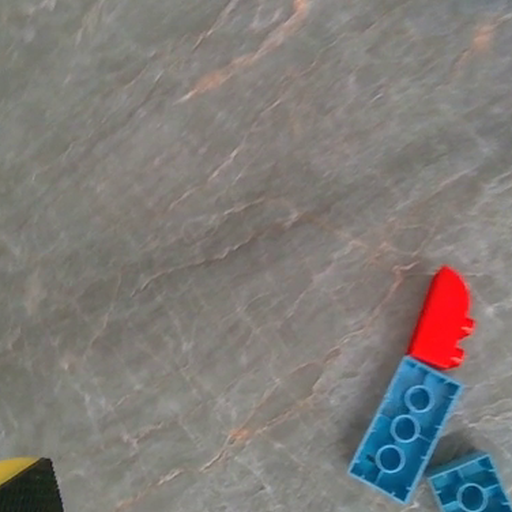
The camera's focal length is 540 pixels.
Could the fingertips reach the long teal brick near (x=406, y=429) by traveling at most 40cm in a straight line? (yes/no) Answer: Yes.
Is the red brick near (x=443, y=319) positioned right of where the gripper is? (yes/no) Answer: Yes.
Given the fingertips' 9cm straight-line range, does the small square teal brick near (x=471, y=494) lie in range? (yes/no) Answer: No.
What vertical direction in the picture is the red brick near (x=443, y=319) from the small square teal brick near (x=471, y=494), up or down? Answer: Up.
